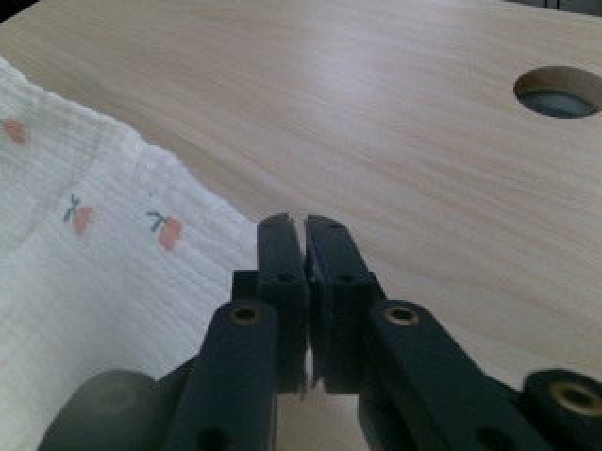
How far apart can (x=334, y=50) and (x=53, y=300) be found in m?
0.257

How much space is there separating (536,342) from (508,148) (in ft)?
0.363

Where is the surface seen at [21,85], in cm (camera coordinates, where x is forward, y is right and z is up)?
(20.2, -14.8, 7.4)

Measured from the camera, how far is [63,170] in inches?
8.38

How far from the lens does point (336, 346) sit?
79 millimetres

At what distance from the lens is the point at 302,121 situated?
27.1cm

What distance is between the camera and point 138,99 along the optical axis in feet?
1.028

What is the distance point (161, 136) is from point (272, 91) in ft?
0.282

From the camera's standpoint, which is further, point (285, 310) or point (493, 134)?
point (493, 134)

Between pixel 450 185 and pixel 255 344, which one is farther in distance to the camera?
pixel 450 185

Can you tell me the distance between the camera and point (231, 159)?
0.258 meters

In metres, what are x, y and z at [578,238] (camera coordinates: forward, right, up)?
(0.198, 0.125, -0.006)

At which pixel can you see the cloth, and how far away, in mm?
(40, 253), 210 mm

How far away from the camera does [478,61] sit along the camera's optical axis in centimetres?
28.3

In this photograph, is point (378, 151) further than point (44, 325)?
Yes

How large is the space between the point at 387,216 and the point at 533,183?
0.074 metres

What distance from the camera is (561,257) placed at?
194mm

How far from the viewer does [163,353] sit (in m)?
0.168
